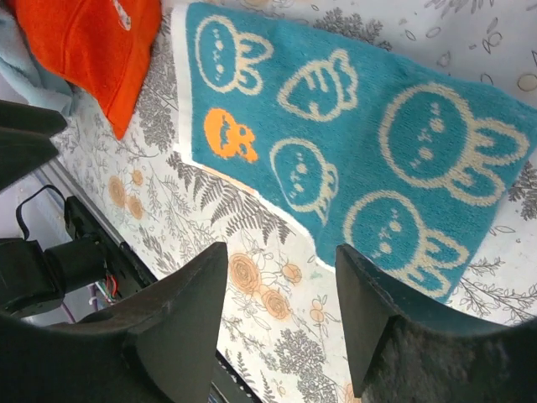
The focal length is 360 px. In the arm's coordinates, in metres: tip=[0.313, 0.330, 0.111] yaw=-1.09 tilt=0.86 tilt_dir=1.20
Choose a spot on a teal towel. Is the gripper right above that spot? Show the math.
Teal towel: pixel (379, 146)
Spot straight below the gripper: (364, 207)
Error right in the picture ≈ 0.006 m
Error up in the picture ≈ 0.034 m
Picture right, in the arm's axes = (cos(yaw), sin(yaw)) = (cos(-1.09), sin(-1.09)) = (0.462, -0.887)
Picture up, in the arm's axes = (-sin(yaw), cos(yaw)) = (0.887, 0.462)
Move = error right · picture right + error up · picture up = 0.006 · (0.462, -0.887) + 0.034 · (0.887, 0.462) = (0.033, 0.010) m
Target = tip + move = (0.313, 0.330) + (0.033, 0.010) = (0.346, 0.340) m
Distance to move = √(0.033² + 0.010²) = 0.034 m
Lined up (within 0.02 m)? 0.034 ≥ 0.02, so no
